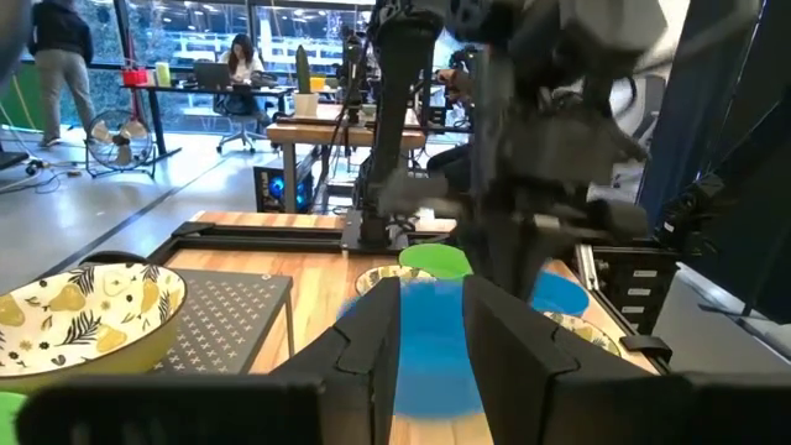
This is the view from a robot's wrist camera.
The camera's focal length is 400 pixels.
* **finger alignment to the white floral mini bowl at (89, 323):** 242 millimeters left / 114 millimeters down
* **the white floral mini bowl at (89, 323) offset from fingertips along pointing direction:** 157 millimeters
